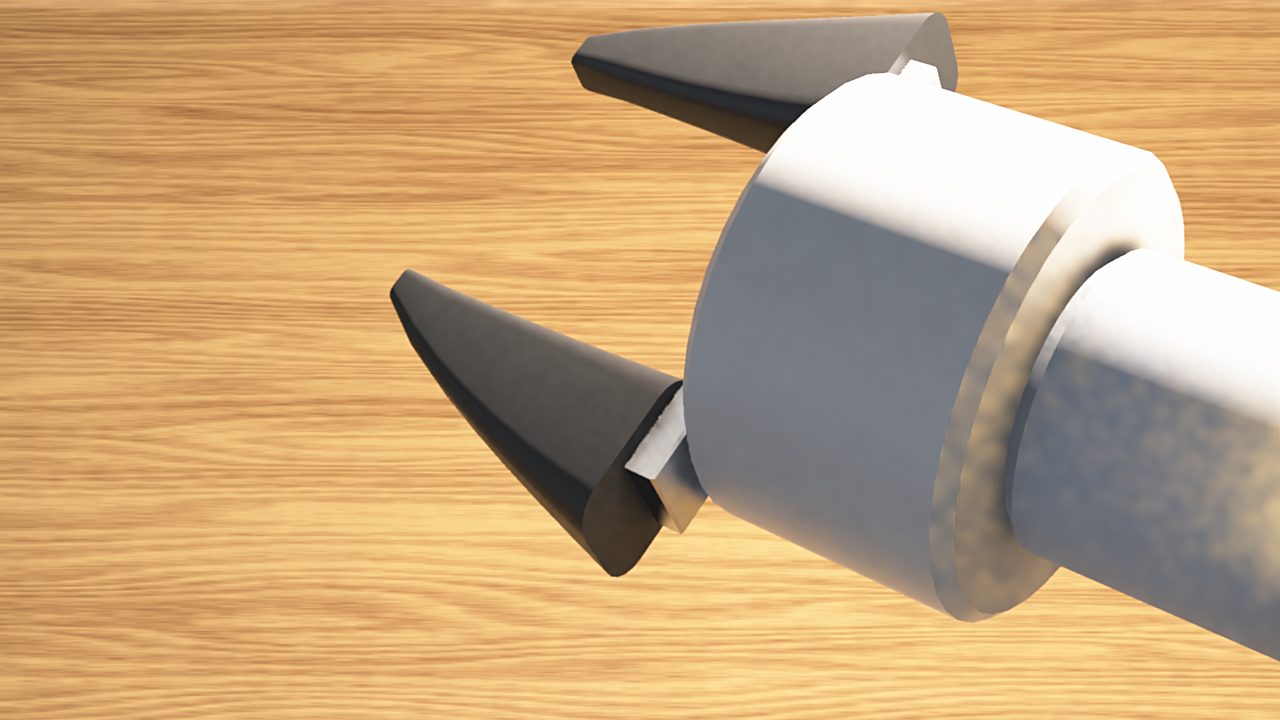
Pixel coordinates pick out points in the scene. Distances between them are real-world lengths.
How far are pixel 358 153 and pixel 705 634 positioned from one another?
0.290 meters

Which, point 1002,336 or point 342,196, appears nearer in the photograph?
point 1002,336

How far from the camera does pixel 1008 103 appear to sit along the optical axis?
0.887 metres

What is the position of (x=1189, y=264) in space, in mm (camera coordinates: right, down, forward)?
(83, -14, 291)

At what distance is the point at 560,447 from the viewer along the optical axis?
31.4 centimetres

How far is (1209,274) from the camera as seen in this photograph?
0.287m

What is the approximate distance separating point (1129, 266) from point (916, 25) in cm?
7.3

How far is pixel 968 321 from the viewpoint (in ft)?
0.893

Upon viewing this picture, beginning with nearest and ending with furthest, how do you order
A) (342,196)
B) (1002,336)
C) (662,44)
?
(1002,336) → (662,44) → (342,196)

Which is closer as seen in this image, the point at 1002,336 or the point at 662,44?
the point at 1002,336

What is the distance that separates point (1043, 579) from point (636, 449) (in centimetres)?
7.2

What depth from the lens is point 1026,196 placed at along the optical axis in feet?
0.915

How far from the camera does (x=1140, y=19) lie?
36.12 inches

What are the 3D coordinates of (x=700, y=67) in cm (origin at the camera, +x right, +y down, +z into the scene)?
(1.1, -5.4, 35.7)

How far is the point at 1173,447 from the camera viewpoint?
269 millimetres

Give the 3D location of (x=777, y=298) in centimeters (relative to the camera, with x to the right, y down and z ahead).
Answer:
(2.0, -0.9, 28.8)

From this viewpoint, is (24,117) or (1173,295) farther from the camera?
(24,117)

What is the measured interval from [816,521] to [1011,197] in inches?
2.29

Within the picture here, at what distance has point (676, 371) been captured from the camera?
800mm

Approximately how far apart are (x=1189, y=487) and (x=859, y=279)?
0.055 m

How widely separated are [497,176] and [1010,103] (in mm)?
238

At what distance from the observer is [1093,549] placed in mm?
283

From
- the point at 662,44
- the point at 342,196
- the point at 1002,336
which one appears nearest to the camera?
the point at 1002,336
